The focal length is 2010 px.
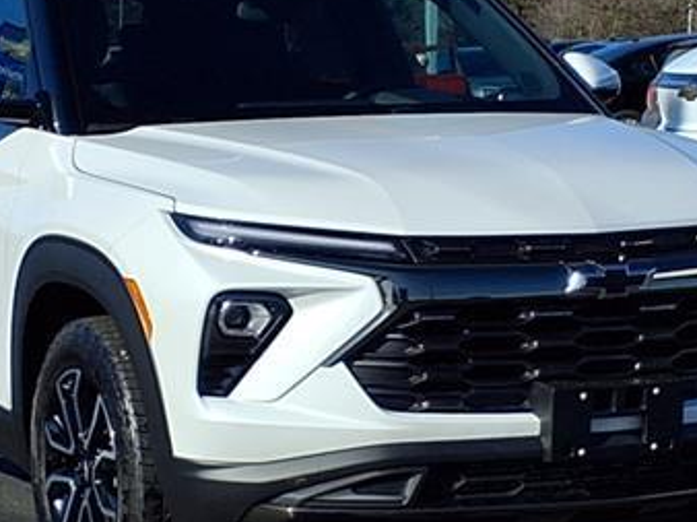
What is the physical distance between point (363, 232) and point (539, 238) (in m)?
0.40

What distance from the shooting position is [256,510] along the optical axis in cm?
463

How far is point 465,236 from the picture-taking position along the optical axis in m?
4.55

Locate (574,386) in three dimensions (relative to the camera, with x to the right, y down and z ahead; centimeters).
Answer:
(51, 29, 459)

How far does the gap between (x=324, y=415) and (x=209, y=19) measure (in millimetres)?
1836

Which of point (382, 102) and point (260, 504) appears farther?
point (382, 102)

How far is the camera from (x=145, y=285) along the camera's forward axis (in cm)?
476

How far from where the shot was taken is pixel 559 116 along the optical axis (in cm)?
587

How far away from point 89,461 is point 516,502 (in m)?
1.18

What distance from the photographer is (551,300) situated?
458 cm

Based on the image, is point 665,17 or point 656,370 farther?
point 665,17

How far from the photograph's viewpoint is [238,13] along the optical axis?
600cm

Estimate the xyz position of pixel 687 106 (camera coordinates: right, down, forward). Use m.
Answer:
(1.88, -0.86, 11.21)

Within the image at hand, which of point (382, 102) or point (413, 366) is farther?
point (382, 102)

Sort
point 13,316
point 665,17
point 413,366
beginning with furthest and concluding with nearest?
point 665,17 > point 13,316 > point 413,366

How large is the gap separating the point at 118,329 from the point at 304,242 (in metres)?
0.64

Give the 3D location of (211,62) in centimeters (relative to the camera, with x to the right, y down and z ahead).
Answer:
(-40, -58, 587)

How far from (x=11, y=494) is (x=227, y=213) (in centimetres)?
254

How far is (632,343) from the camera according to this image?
4.69 metres

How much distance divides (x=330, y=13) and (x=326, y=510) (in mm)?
2040

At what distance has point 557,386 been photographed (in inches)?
180

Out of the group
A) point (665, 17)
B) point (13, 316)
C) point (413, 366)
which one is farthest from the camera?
point (665, 17)

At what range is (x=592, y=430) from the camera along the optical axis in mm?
4612
